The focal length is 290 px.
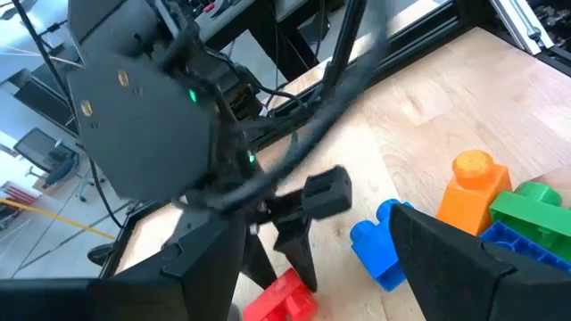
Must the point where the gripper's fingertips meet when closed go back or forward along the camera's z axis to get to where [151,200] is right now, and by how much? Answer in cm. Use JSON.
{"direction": "forward", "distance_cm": 4.0}

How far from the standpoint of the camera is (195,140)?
144mm

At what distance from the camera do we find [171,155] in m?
0.14

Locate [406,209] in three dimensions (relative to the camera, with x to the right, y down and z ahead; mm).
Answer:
(40, 15, 97)

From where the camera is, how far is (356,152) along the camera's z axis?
372mm

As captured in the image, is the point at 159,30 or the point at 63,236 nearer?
the point at 159,30

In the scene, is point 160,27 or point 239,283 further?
point 239,283

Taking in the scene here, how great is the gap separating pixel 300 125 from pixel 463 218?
1.010 ft

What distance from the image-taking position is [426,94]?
0.37 metres

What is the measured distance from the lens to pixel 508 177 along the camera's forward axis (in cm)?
21.6

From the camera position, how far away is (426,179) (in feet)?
0.94

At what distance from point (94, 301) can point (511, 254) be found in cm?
8.2

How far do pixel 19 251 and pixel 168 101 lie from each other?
599.1cm

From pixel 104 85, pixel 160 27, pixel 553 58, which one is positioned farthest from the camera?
pixel 553 58

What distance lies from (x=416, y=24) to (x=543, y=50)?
0.19 m

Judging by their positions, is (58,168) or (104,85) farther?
(58,168)

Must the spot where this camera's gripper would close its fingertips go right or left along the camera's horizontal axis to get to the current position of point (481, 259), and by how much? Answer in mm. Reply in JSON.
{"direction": "right", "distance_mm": 33}

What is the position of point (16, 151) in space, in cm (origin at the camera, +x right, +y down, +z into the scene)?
(-419.9, -19.8, 442.8)

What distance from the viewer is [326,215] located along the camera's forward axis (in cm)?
20.5

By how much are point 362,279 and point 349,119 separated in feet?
0.77

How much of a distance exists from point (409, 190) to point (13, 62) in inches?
216.19

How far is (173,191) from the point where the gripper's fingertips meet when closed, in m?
0.08

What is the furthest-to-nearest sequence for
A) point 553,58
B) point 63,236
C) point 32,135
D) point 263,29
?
1. point 32,135
2. point 63,236
3. point 263,29
4. point 553,58

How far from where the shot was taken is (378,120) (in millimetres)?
385

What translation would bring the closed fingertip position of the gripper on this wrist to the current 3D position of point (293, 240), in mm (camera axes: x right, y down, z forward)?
(-6, 40, 115)

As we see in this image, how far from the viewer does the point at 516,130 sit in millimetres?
266

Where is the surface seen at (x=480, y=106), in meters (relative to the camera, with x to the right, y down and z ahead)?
(0.205, -0.061, 0.305)
